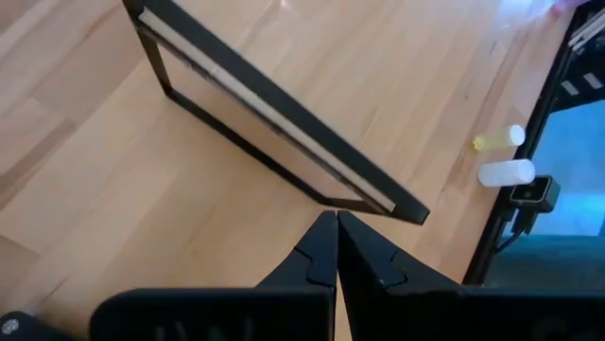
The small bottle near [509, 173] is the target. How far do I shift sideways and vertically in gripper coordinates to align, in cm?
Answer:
It's 25.4 centimeters right and 8.0 centimeters down in the gripper's frame.
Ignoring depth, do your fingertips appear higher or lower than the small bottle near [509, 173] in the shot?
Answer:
In the shot, the fingertips appear lower than the small bottle near [509, 173].
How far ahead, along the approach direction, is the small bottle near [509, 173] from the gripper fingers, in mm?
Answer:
About 276 millimeters.
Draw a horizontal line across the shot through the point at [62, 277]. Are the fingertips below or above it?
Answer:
The fingertips appear above the point at [62, 277] in the shot.
